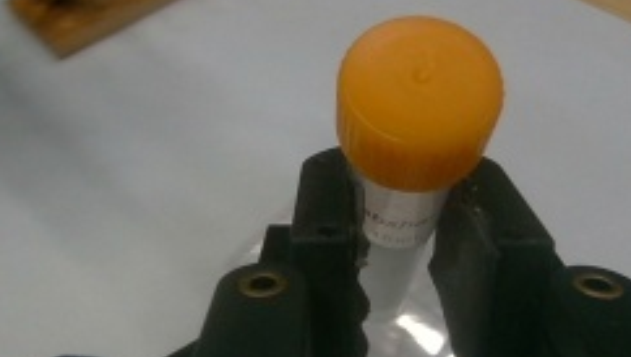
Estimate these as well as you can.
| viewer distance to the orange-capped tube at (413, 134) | 7.1 centimeters |
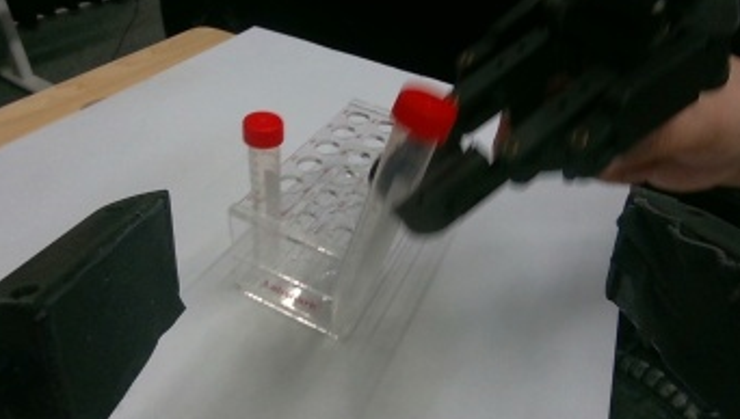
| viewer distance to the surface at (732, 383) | 7.0 centimeters |
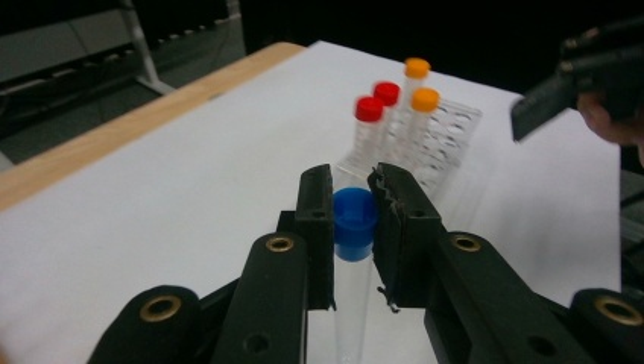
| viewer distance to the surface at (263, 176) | 36.0 centimeters |
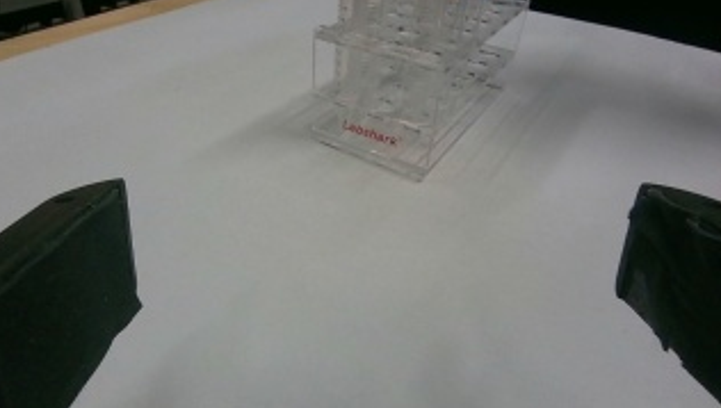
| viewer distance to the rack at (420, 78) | 26.0 centimeters |
